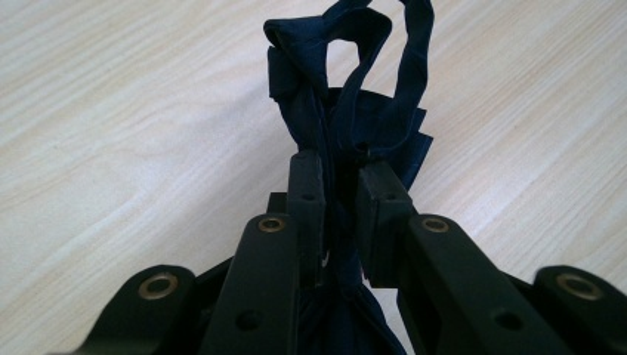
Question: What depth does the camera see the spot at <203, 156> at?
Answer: around 162 millimeters

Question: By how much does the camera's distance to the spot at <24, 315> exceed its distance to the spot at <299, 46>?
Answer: around 40 millimeters

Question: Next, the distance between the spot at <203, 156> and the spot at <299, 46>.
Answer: around 84 millimeters

